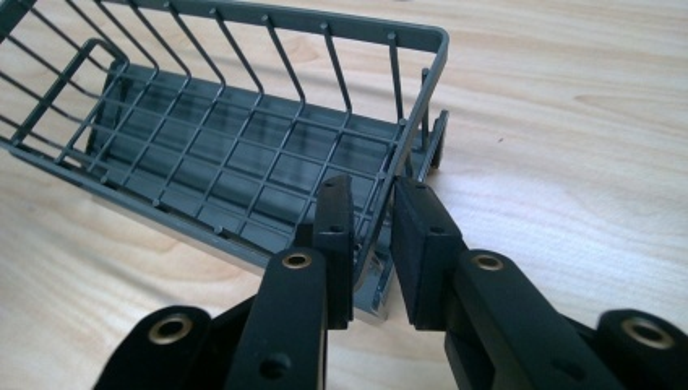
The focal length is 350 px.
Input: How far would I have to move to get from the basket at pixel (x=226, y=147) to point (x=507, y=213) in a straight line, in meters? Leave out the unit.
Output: 0.172
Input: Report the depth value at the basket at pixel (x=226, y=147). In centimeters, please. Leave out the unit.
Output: 22.4
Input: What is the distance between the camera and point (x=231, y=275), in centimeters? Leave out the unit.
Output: 21.1
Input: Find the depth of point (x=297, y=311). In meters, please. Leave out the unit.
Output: 0.059
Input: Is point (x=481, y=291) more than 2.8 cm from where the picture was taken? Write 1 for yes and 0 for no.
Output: 1
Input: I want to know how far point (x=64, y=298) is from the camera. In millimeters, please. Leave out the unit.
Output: 230
